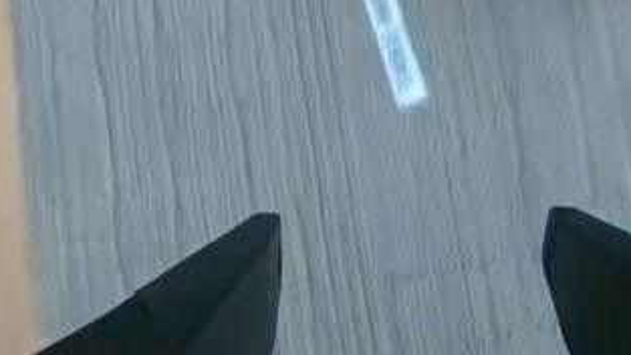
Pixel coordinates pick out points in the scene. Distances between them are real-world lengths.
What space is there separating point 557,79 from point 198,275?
0.144 meters

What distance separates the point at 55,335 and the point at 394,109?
0.374 ft

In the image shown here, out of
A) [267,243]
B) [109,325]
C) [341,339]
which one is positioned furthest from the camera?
[341,339]

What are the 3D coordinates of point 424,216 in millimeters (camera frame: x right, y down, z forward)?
(31, 11, 188)

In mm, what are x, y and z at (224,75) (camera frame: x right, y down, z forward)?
(-26, -30, 190)

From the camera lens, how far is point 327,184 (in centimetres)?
18.9

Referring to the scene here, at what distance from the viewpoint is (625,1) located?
189 mm

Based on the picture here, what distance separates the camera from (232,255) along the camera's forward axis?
8.7 cm

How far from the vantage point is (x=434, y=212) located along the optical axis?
0.617 ft

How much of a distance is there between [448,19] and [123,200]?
4.24 inches

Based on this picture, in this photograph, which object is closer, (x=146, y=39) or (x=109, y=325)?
(x=109, y=325)

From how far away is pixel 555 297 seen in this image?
102 mm

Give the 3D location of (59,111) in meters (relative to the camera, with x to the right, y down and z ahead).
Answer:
(-0.073, -0.019, 0.190)

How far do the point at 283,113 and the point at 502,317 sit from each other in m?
0.086

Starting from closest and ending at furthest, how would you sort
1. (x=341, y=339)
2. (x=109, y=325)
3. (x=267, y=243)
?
(x=109, y=325) → (x=267, y=243) → (x=341, y=339)

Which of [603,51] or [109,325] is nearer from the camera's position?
[109,325]

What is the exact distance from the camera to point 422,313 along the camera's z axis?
0.188m

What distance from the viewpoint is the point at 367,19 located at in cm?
19.0

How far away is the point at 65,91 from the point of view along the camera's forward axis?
7.49 inches

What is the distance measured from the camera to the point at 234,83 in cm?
19.0

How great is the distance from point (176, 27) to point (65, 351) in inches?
5.57

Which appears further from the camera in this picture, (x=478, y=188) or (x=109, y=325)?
(x=478, y=188)

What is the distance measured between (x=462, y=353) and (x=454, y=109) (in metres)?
0.069
